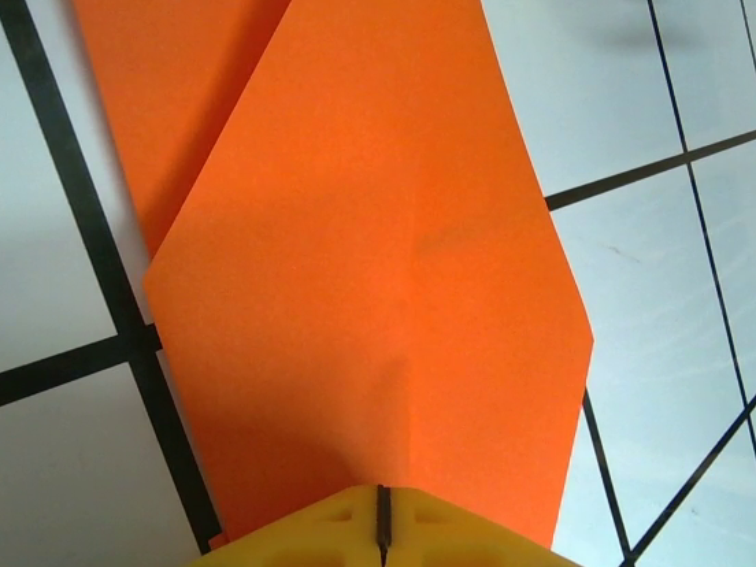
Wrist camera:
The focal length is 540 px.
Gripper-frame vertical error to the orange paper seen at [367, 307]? 0.029 m up
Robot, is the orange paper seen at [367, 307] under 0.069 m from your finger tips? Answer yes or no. Yes
